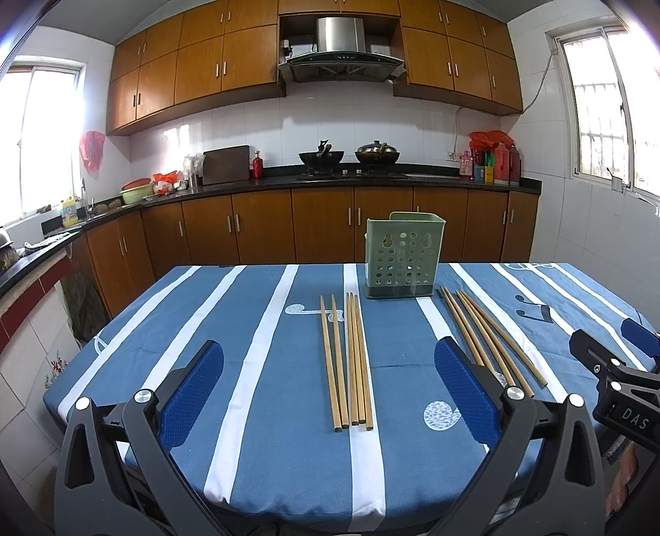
Q1. How far does the kitchen counter at (330, 182) lie from the point of view of this shot?
A1. About 1.47 metres.

Q2. Give the depth of the spot at (379, 75) relative to the camera.
A2. About 1.55 metres.

Q3. What is the true 3D distance from the kitchen counter at (330, 182) to the green perforated utensil holder at (402, 256)?
A3. About 1.16 metres.

Q4. Report the depth value at the green perforated utensil holder at (402, 256).
A4. About 0.42 metres.

Q5. Which is more close to camera, the spot at (351, 239) or the spot at (303, 304)?
A5. The spot at (303, 304).

Q6. Between the spot at (390, 268) and the spot at (169, 181), what's the distance?
A6. About 2.17 metres.

Q7. Is the camera more than 0.2 metres away from the spot at (390, 268)? (yes/no)
A7. Yes.

